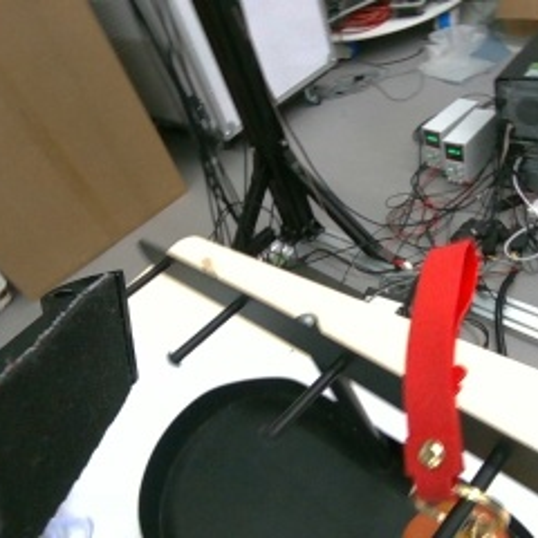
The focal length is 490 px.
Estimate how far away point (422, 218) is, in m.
1.503
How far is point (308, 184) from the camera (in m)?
1.374
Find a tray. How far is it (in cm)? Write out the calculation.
Pixel: (207, 471)
Edges: (151, 458), (393, 458)
Span in the image = 393 - 151 = 242 px
Physical span ≈ 18.2 cm
Depth = focal length · physical span / span in the image = 490 · 18.2 / 242 = 36.9 cm
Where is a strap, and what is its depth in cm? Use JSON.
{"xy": [438, 370], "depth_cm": 14.8}
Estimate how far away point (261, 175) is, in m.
1.340
